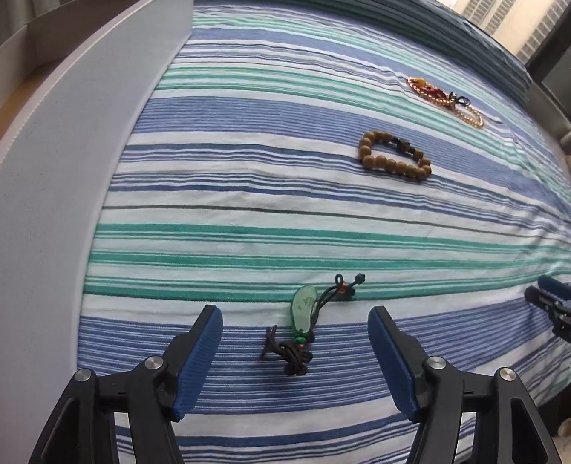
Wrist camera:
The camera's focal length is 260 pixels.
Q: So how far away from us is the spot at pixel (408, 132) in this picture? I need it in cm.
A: Estimated at 25.8 centimeters.
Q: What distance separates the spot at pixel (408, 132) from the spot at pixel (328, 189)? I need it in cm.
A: Estimated: 14.6 centimeters.
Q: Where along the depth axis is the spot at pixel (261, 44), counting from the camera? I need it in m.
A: Its depth is about 0.288 meters.
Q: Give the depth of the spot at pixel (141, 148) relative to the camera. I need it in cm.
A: About 18.2 centimeters.
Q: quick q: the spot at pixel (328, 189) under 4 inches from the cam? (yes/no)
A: no
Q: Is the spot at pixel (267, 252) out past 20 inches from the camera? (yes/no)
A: no
